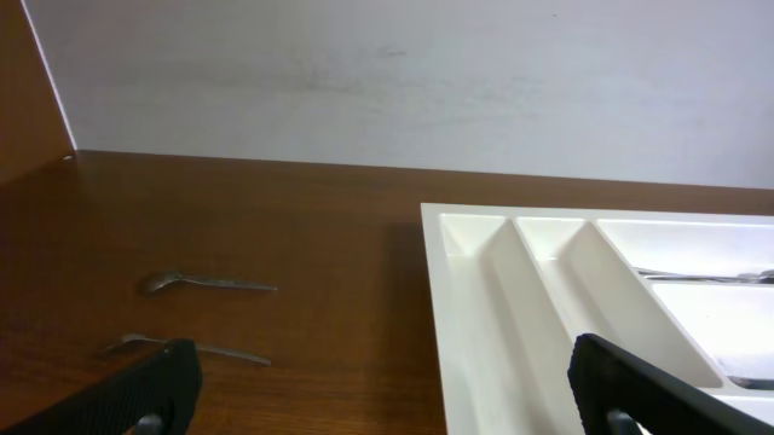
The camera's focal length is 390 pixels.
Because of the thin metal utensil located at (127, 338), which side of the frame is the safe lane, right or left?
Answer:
right
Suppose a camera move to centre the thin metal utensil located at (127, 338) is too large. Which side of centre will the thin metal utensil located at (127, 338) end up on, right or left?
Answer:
right
